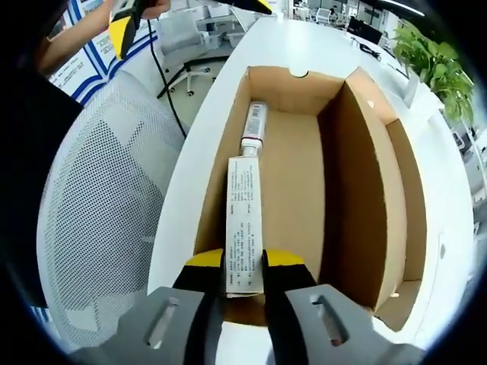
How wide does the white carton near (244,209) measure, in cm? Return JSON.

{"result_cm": 2.7}

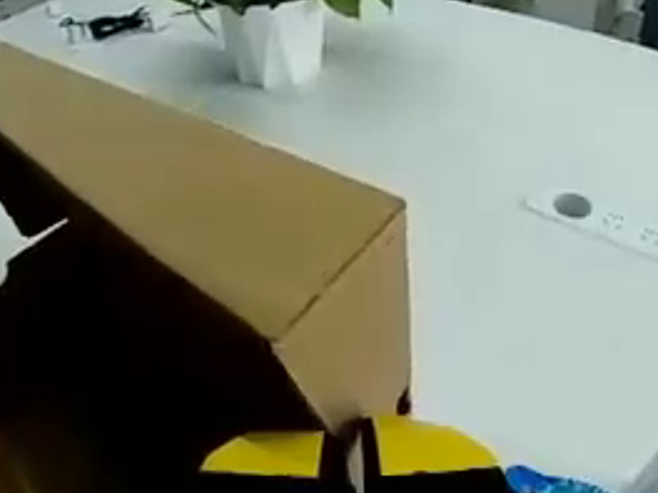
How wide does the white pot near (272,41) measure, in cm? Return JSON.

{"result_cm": 13.1}

